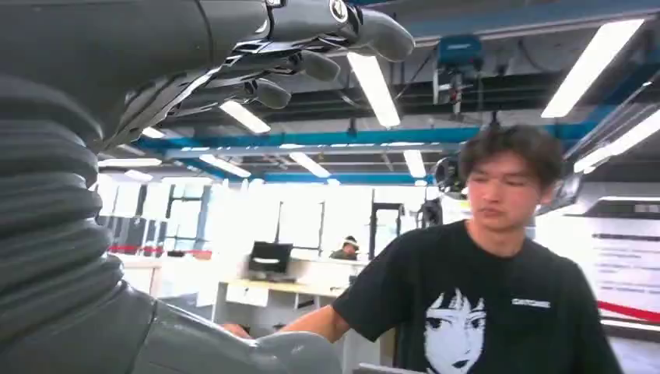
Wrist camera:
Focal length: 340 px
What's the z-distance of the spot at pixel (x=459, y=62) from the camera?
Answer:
199.3 centimetres or so.
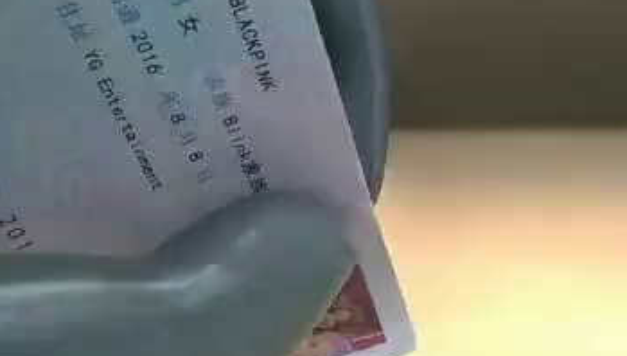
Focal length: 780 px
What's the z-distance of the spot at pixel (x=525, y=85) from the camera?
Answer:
43.9 centimetres or so.
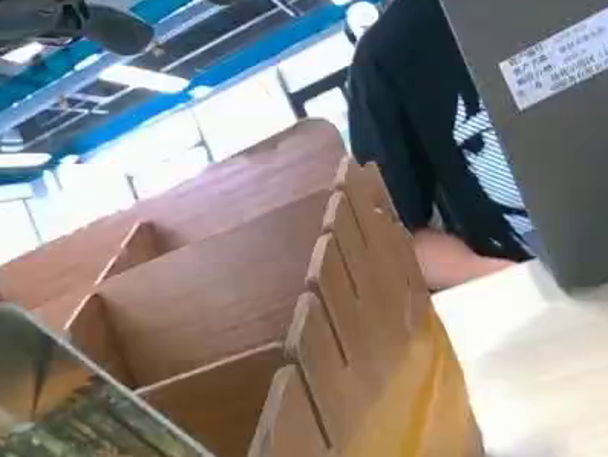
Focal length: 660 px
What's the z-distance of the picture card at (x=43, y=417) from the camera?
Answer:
11.6 centimetres or so.
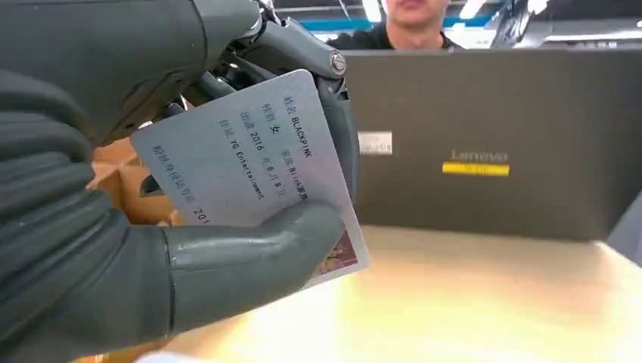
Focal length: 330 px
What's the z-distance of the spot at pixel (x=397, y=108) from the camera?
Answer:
36.1 centimetres or so.
